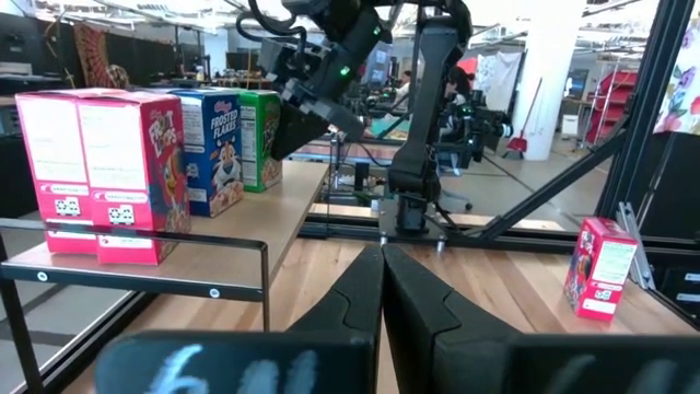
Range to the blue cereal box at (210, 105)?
33.7 centimeters, roughly.
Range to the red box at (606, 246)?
45.0 centimeters, roughly.
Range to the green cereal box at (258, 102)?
39.4 centimeters, roughly.
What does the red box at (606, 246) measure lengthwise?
Looks like 13.6 centimeters.
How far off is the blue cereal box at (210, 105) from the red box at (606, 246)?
Straight line: 49.8 centimeters.
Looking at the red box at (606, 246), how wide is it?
It's about 7.5 centimeters across.
